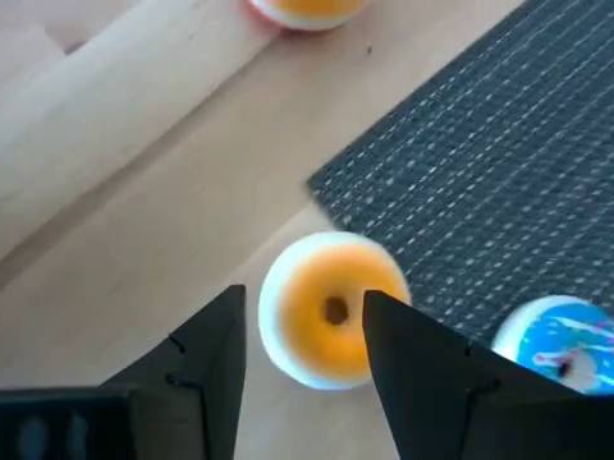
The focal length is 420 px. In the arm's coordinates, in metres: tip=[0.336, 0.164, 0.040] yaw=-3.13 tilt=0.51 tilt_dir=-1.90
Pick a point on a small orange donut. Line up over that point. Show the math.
Small orange donut: at (333, 318)
Spot straight below the gripper: (294, 303)
Error right in the image ≈ 0.014 m
Error up in the image ≈ -0.005 m
Image right, in the arm's axes = (cos(yaw), sin(yaw)) = (cos(-3.13), sin(-3.13)) = (-1.000, -0.012)
Image up, in the arm's axes = (-sin(yaw), cos(yaw)) = (0.012, -1.000)
Move = error right × image right + error up × image up = 0.014 × (-1.000, -0.012) + (-0.005) × (0.012, -1.000) = (-0.014, 0.005) m
Target = tip + move = (0.336, 0.164) + (-0.014, 0.005) = (0.322, 0.169) m
Distance to move = √((-0.014)² + 0.005²) = 0.015 m
Lined up already (within 0.02 m)? 0.015 < 0.02, so yes
